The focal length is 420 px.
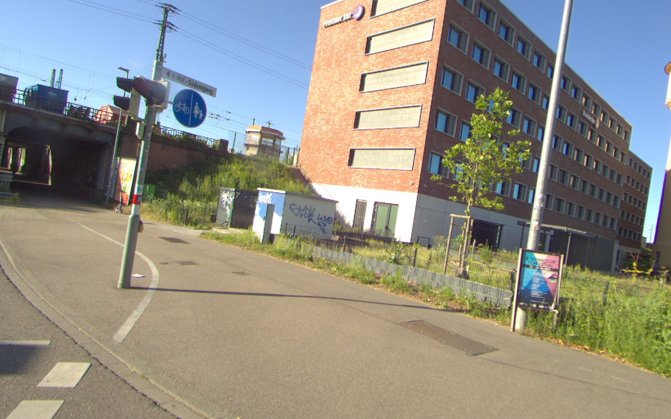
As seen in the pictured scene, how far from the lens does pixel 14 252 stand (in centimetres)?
873

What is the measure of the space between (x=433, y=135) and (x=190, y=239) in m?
20.3

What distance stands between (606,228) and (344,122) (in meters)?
42.5

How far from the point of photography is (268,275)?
8.73 metres

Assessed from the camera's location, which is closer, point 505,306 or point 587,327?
point 587,327

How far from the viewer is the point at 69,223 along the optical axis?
15.2 metres

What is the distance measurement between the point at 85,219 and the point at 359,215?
803 inches

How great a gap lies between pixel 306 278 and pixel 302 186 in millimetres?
29008

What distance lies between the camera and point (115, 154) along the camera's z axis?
91.6ft

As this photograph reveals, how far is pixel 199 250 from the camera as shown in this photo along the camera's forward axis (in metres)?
11.7

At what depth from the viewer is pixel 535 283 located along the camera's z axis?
21.5 feet

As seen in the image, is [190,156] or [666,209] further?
[666,209]

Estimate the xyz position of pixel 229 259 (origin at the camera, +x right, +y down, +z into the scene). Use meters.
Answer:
(-2.57, 1.18, 10.43)

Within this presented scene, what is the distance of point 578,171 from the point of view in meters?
47.9

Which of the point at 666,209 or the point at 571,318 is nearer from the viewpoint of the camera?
the point at 571,318

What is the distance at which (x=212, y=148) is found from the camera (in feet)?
119

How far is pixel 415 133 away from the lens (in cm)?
3005

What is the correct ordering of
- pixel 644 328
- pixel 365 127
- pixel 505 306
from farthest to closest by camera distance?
pixel 365 127 > pixel 505 306 > pixel 644 328

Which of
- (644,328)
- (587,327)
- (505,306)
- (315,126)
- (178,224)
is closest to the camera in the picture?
(644,328)

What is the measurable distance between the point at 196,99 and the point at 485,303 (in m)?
6.43

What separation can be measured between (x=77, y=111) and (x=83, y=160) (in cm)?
668

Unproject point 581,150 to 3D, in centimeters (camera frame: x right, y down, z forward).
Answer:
(2841, -660, 4807)

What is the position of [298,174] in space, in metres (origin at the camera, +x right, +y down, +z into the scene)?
(-3.38, -3.10, 39.41)
